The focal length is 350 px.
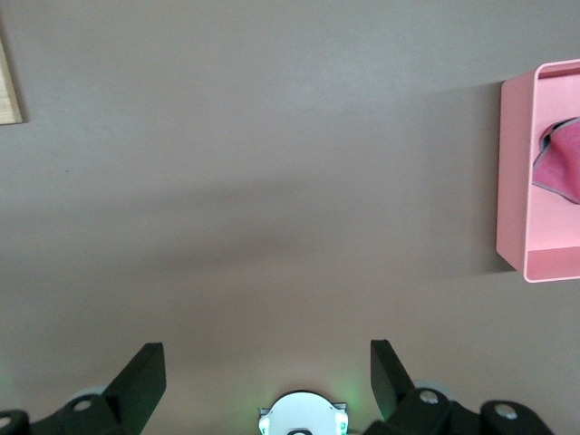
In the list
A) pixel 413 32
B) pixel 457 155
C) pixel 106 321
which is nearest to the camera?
pixel 413 32

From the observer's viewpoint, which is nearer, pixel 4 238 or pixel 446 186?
pixel 446 186

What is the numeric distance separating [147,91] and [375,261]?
0.497m

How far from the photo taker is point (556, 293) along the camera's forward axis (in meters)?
0.655

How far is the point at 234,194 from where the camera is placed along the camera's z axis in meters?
0.624

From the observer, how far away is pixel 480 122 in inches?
22.93

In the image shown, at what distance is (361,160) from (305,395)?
48.6cm

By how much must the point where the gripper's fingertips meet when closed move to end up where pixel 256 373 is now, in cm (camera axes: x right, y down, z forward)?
(-6.4, 25.9, 55.5)

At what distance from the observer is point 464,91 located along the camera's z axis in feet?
1.873

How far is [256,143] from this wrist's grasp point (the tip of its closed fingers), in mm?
479

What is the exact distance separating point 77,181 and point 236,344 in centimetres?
42.8

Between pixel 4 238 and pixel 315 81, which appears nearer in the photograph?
pixel 315 81

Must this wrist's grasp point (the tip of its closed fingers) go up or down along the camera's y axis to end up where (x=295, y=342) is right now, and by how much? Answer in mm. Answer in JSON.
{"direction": "down", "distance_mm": 186}

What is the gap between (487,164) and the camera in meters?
0.600

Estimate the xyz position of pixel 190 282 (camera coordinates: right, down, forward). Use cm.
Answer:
(-19.4, 12.1, 67.0)

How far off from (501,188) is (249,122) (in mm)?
443

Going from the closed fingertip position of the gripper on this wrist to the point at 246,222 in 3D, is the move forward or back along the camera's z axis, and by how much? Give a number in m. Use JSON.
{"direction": "forward", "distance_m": 0.473}

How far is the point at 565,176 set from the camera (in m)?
0.577

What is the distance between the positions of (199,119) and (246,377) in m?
0.517

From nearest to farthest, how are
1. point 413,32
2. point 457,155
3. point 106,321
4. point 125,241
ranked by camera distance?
point 413,32
point 457,155
point 125,241
point 106,321

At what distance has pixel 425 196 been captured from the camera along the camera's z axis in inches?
24.28

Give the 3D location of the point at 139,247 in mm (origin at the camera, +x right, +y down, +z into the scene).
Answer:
(-287, 54, 654)

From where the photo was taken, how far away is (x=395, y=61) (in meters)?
0.562

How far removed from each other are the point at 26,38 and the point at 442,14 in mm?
669

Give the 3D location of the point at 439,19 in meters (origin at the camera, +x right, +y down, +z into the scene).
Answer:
(0.230, -0.312, 0.544)

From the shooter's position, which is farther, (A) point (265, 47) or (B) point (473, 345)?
(B) point (473, 345)

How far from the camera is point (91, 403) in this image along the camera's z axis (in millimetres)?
104
